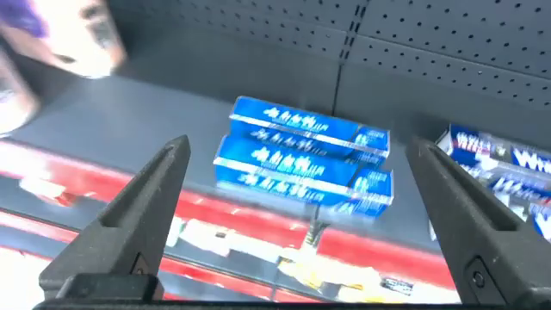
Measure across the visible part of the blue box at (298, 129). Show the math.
True size ~ 17.7 cm
Edges: (231, 113), (389, 151)
Size in the image = sqrt((389 - 231)**2 + (151 - 113)**2) = 163 px
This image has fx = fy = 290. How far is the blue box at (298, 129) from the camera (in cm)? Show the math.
Depth = focal length * true size / size in the image = 290 * 17.7 / 163 = 31.5 cm
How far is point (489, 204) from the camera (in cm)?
9.0
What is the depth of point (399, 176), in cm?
34.5
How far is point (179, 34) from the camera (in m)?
0.457
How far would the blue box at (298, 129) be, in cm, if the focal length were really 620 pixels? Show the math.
Depth = focal length * true size / size in the image = 620 * 17.7 / 163 = 67.3 cm
